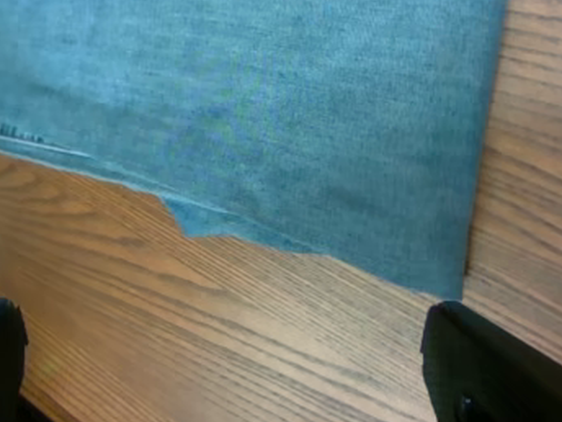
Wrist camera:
**What distance along the pointing axis separates the jaws from the denim?**
26.6 cm

**sideways move needed to align with the denim?**
left: 0.9 cm

